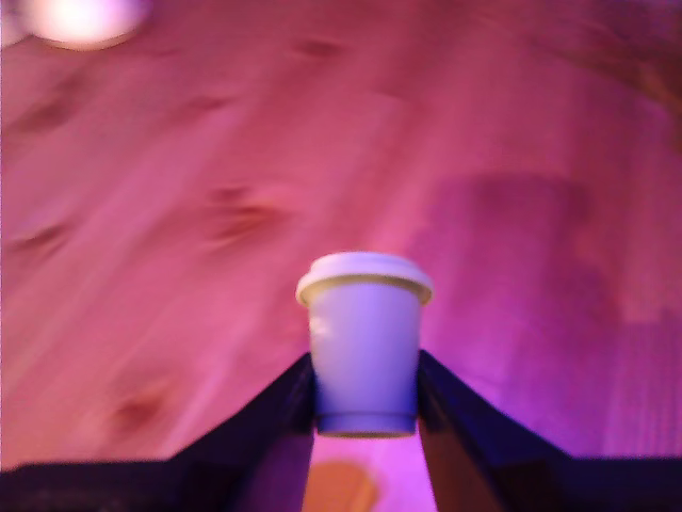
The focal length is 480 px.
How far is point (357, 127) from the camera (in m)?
0.37
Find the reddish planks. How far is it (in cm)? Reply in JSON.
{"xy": [160, 182], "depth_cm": 34.8}
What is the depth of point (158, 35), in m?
0.47
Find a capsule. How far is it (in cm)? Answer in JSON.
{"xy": [366, 342], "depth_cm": 11.5}
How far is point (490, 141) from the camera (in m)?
0.34
